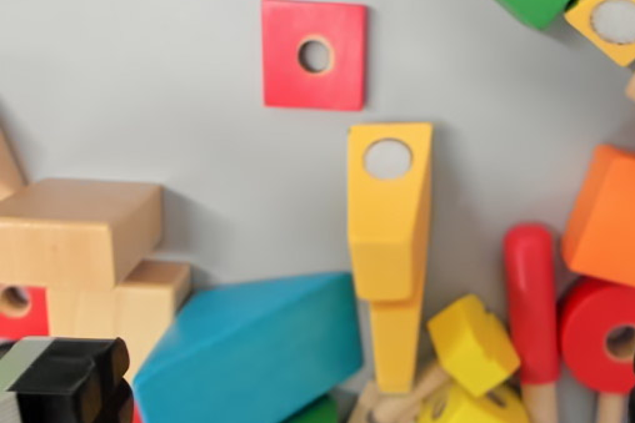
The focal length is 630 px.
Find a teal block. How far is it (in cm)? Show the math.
Position in the image: (254, 350)
Opposite edges: (199, 293), (283, 420)
Apparent size = sqrt((283 - 199)^2 + (420 - 293)^2) = 152 px
Physical size: about 5.7 cm
Depth = focal length * physical size / apparent size = 630 * 5.7 / 152 = 23.6 cm
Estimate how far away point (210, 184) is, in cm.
23.9
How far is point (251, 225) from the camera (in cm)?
24.3
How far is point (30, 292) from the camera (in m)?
0.240
